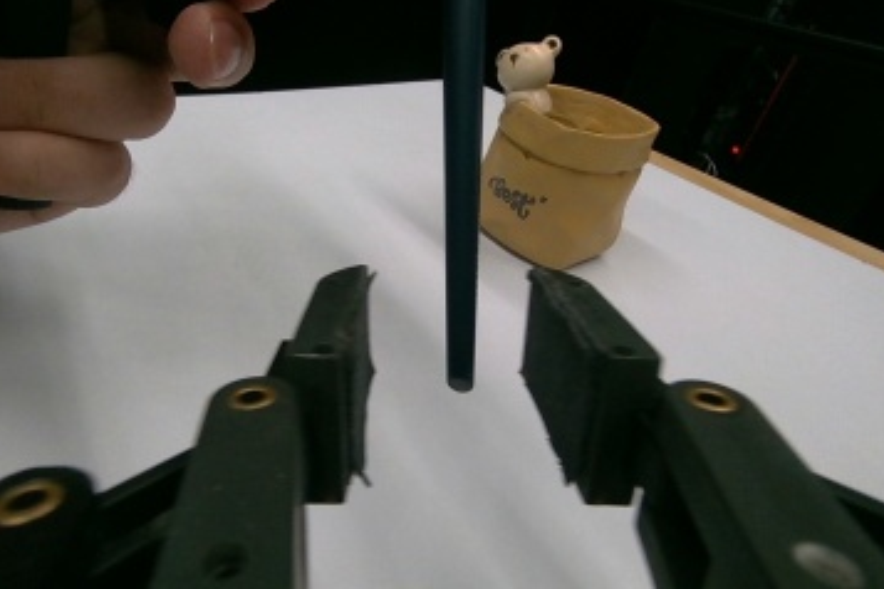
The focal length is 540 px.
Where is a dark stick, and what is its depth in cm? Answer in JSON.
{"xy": [466, 162], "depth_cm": 7.6}
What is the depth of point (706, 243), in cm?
33.9
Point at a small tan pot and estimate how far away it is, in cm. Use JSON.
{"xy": [565, 159], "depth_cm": 25.4}
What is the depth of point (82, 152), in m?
0.136
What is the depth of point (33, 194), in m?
0.134
